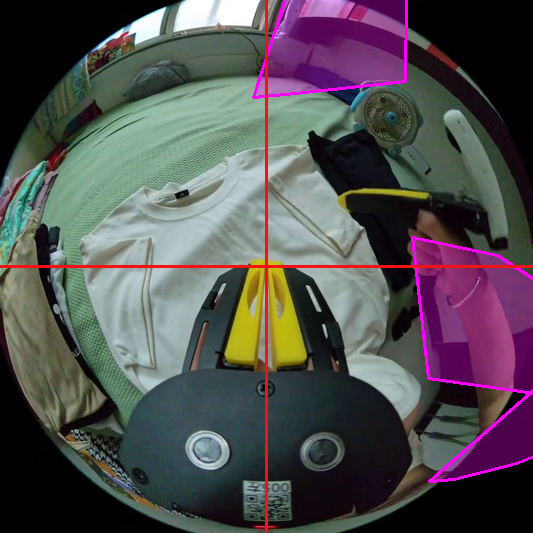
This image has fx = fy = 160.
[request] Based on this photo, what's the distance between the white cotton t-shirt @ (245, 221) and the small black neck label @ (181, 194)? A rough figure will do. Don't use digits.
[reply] twelve centimetres
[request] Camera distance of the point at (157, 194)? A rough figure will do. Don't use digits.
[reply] twenty-one centimetres
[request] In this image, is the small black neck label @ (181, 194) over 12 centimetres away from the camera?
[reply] yes
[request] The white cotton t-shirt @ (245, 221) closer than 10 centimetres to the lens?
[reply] no
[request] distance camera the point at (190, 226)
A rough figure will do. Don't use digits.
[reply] twenty-two centimetres
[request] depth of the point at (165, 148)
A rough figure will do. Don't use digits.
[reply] twenty-five centimetres
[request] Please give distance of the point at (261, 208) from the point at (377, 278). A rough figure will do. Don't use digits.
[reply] twenty-five centimetres
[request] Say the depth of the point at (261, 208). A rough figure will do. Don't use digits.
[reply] twenty-four centimetres
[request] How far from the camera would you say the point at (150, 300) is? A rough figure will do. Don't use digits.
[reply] eighteen centimetres
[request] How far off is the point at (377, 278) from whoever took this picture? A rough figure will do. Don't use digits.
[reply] twenty-five centimetres
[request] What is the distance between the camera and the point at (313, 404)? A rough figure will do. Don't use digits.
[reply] four centimetres
